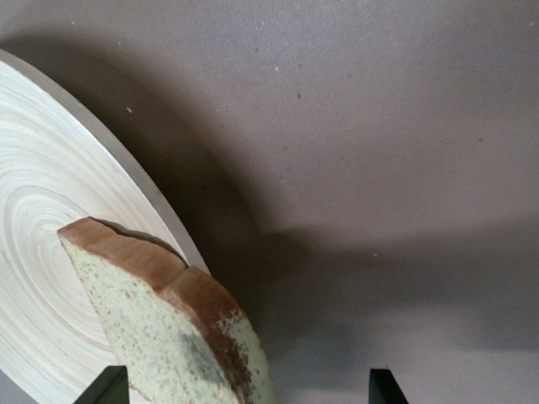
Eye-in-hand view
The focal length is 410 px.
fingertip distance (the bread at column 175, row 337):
35 millimeters.
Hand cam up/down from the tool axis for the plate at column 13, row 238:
Up.
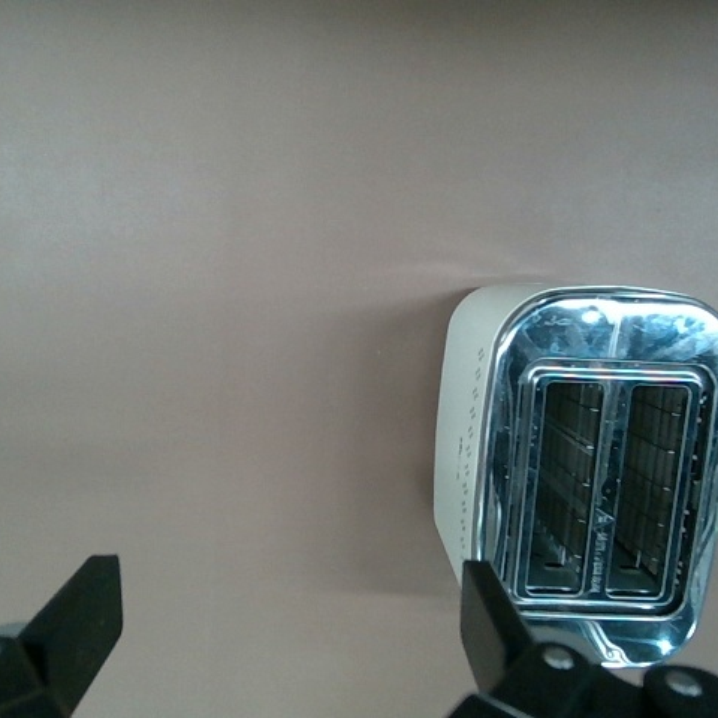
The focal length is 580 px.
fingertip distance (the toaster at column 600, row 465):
263 millimeters.
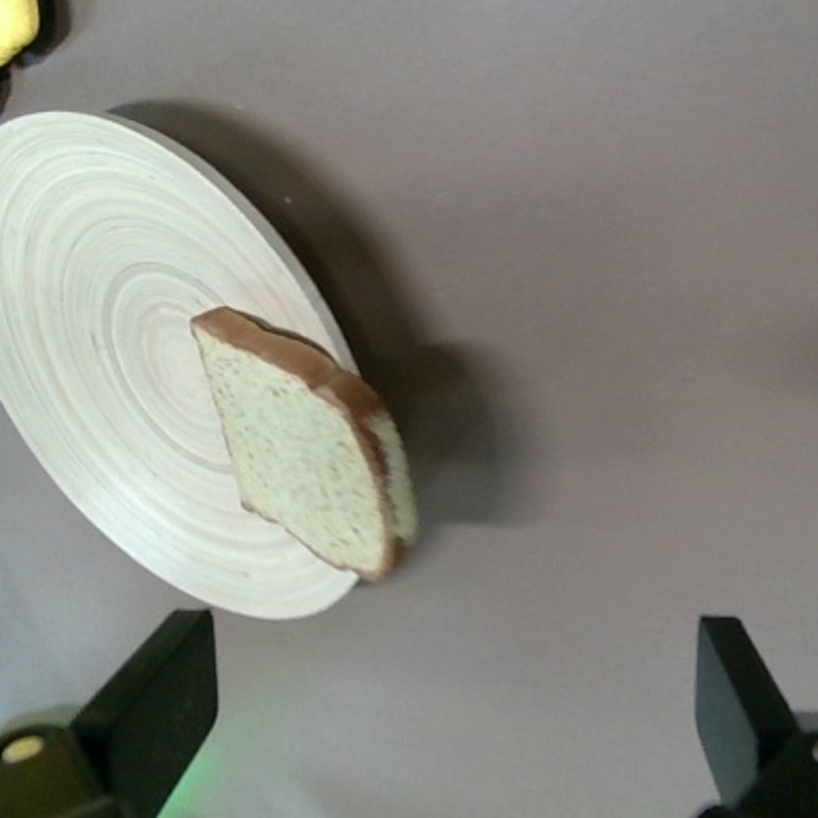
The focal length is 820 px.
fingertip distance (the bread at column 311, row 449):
211 millimeters.
